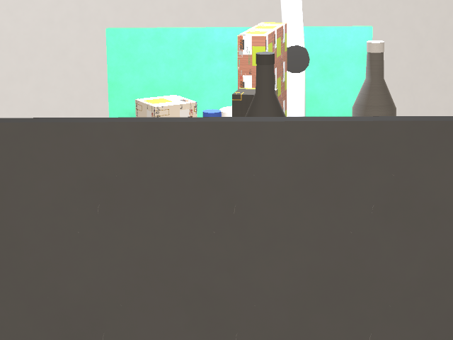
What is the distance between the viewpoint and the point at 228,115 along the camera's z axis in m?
2.450

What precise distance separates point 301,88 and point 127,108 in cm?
52.7

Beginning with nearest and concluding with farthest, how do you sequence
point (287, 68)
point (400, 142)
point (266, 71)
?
point (400, 142) < point (266, 71) < point (287, 68)

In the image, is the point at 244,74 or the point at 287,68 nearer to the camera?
the point at 244,74

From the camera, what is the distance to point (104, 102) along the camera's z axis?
5631mm

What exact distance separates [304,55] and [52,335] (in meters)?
1.467

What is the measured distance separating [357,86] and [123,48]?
57.2 centimetres

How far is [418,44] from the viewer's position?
19.739 feet

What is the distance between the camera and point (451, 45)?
6070 mm

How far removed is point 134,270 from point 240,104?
1.088 meters

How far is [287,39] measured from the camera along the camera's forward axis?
2392 millimetres

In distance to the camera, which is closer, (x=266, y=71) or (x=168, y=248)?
(x=168, y=248)

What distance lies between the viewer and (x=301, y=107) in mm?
2484

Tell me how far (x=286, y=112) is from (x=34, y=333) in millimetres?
1415

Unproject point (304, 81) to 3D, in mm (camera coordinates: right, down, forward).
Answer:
(166, -191, 2476)

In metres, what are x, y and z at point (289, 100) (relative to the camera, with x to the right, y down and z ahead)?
(0.135, -0.150, 2.480)

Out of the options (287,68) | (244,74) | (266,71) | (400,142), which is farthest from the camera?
(287,68)

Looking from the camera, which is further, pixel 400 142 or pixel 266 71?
pixel 266 71

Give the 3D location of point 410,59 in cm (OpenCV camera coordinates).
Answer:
(96.0, -57.9, 602.2)

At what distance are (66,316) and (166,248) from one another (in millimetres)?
115

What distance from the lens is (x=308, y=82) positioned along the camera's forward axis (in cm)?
278.1

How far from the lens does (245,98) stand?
210.6 centimetres

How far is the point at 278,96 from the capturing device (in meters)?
2.337
